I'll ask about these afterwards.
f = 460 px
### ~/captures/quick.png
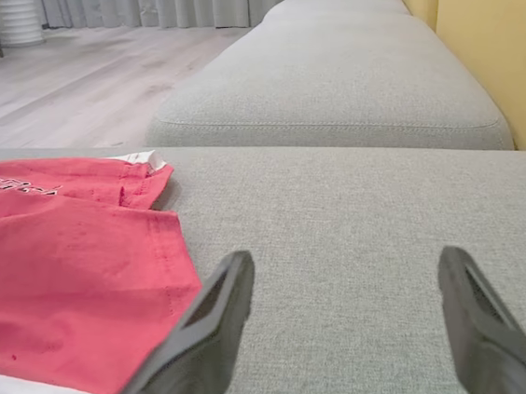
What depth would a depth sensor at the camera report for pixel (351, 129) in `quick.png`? ~25.4 in
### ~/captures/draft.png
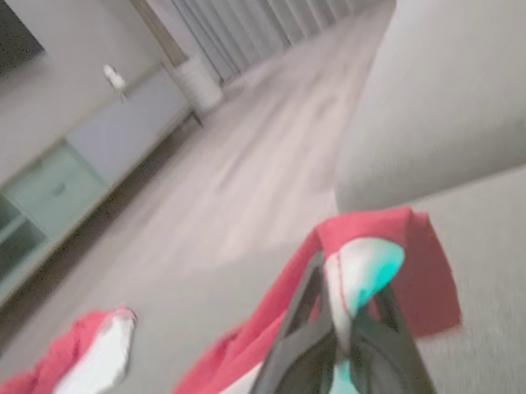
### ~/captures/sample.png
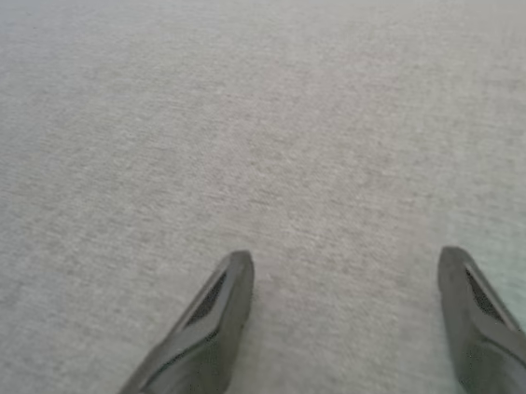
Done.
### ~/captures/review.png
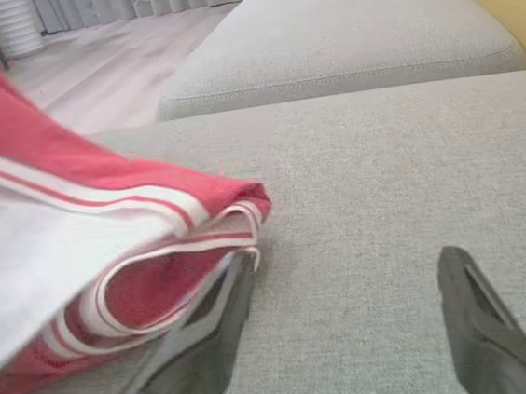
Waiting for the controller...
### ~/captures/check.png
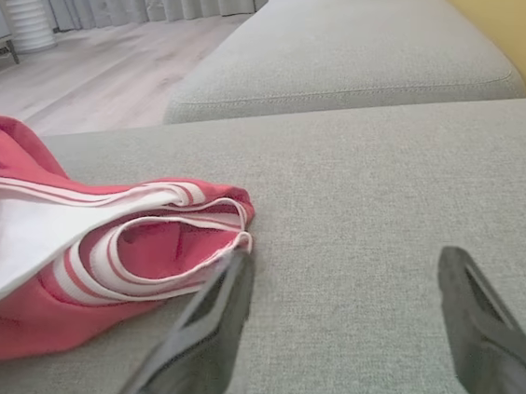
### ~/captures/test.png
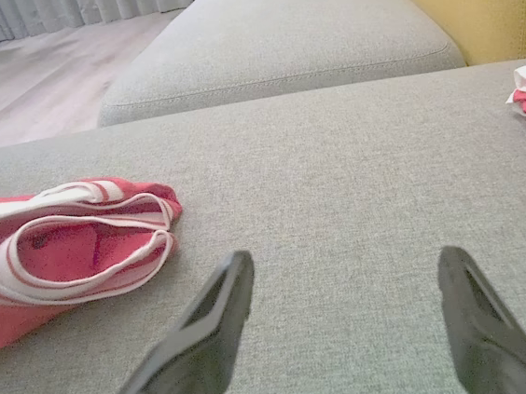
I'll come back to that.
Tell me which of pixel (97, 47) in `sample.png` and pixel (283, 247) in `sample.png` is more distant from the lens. Pixel (97, 47) in `sample.png`
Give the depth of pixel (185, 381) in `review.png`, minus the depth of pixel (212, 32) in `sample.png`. -6.2 in
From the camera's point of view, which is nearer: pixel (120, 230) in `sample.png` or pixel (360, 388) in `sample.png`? Pixel (360, 388) in `sample.png`
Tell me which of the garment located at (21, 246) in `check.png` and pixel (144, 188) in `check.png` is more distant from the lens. Pixel (144, 188) in `check.png`
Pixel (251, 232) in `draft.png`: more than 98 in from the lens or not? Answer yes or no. No
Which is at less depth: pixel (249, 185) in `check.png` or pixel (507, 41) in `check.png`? Pixel (249, 185) in `check.png`
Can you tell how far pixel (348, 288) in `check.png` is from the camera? ~8.9 in
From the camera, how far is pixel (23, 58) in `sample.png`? ~9.3 in
